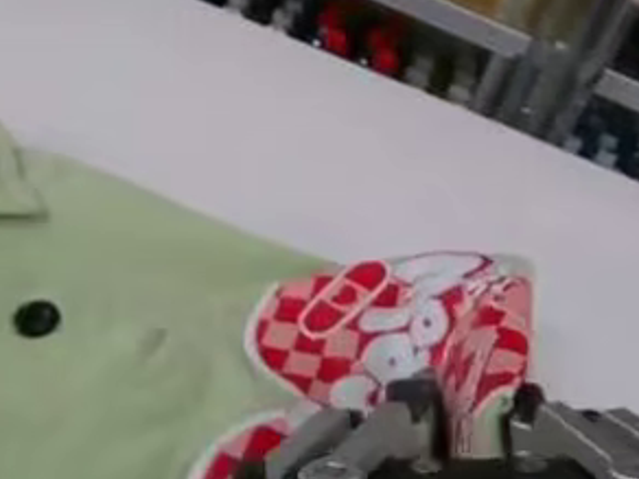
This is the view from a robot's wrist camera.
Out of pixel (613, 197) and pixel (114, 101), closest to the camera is pixel (114, 101).
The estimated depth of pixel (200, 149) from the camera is 409mm.
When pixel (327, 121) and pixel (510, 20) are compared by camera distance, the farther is pixel (510, 20).
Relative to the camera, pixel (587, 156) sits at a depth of 1165mm.
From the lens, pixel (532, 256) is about 434mm away.
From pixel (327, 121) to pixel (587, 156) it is 826mm.
